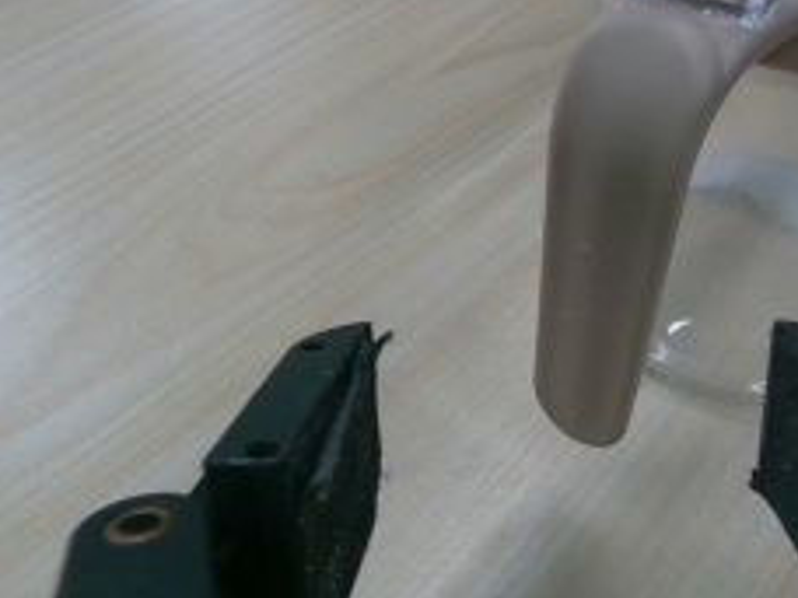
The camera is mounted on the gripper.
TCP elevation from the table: 1.5 inches.
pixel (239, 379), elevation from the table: 0.0 inches.
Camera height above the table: 5.2 inches.
